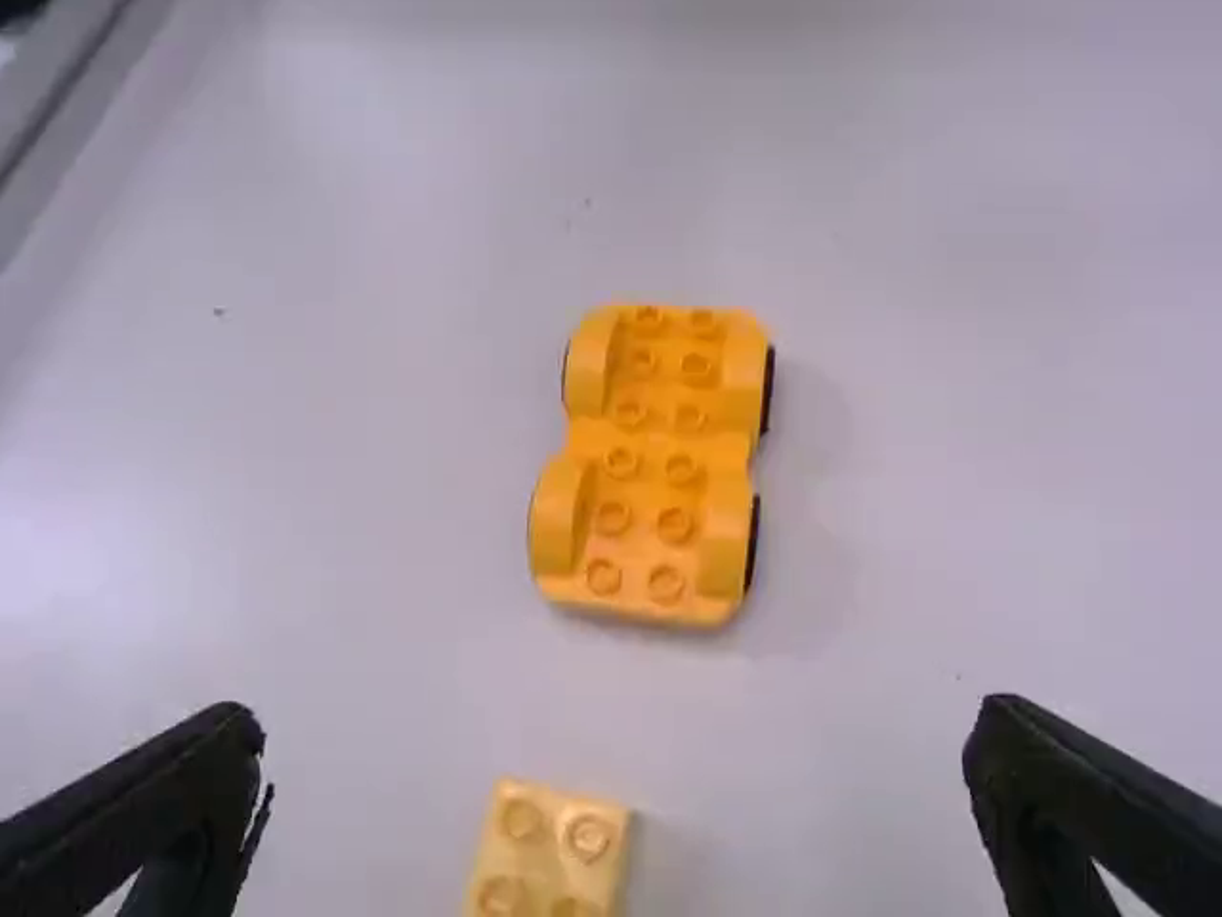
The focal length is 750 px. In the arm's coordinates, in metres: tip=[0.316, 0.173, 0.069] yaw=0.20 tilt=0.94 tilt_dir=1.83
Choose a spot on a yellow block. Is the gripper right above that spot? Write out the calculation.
Yellow block: at (554, 849)
Spot straight below the gripper: (654, 801)
Gap right in the image: about -0.022 m
Gap up in the image: about -0.011 m
Image right, in the arm's axes = (cos(yaw), sin(yaw)) = (cos(0.20), sin(0.20)) = (0.980, 0.199)
Image up, in the arm's axes = (-sin(yaw), cos(yaw)) = (-0.199, 0.980)
Move = gap right * image right + gap up * image up = -0.022 * (0.980, 0.199) + (-0.011) * (-0.199, 0.980) = (-0.019, -0.015) m
New position = tip + move = (0.316, 0.173) + (-0.019, -0.015) = (0.297, 0.158) m
Distance to move = sqrt((-0.019)^2 + (-0.015)^2) = 0.024 m
Lined up (within 0.02 m)? 0.024 >= 0.02, so no
